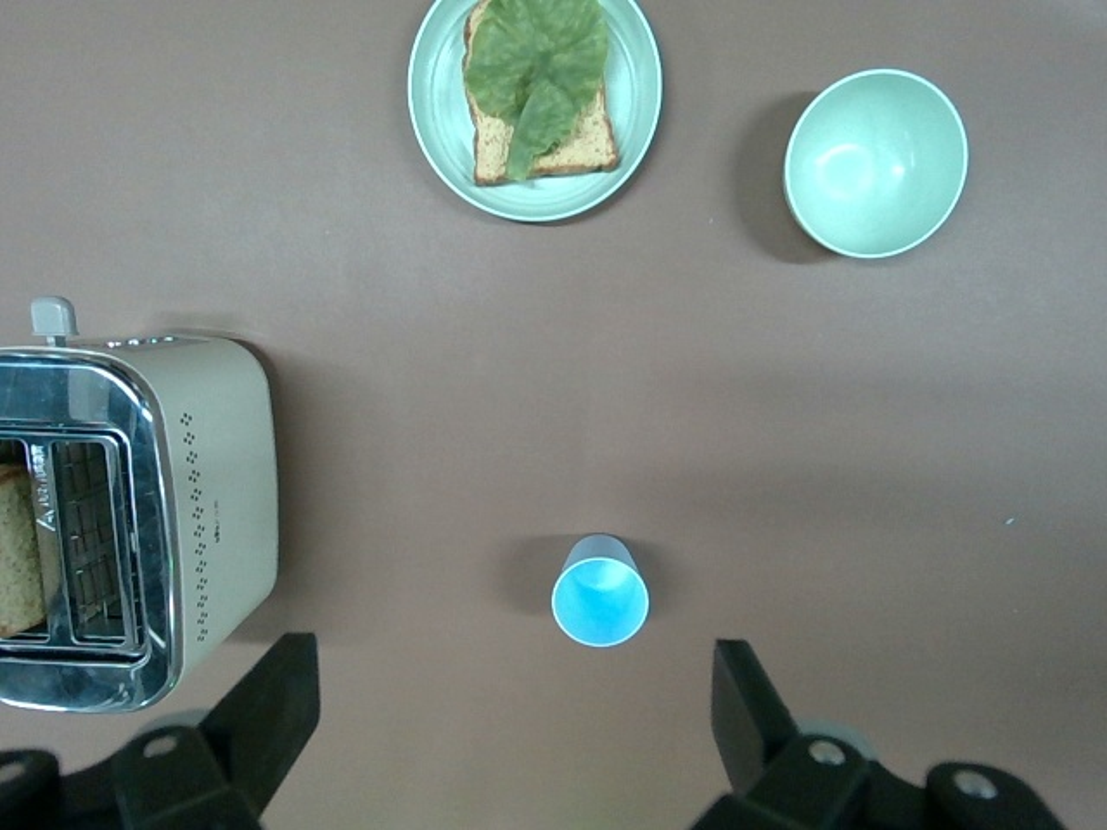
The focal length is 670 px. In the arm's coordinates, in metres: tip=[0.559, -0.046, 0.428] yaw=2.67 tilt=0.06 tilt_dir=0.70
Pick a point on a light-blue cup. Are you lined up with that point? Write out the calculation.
Light-blue cup: pixel (601, 597)
Going straight down, the gripper lands at: (559, 421)
Gap right in the picture ≈ 0.035 m
Gap up in the picture ≈ -0.154 m
Picture right, in the arm's axes = (cos(yaw), sin(yaw)) = (cos(2.67), sin(2.67)) = (-0.891, 0.454)
Picture up, in the arm's axes = (-sin(yaw), cos(yaw)) = (-0.454, -0.891)
Move = gap right · picture right + gap up · picture up = 0.035 · (-0.891, 0.454) + (-0.154) · (-0.454, -0.891) = (0.039, 0.153) m
New position = tip + move = (0.559, -0.046) + (0.039, 0.153) = (0.598, 0.107) m
Length of the move = √(0.039² + 0.153²) = 0.158 m
Lined up (within 0.02 m)? 0.158 ≥ 0.02, so no
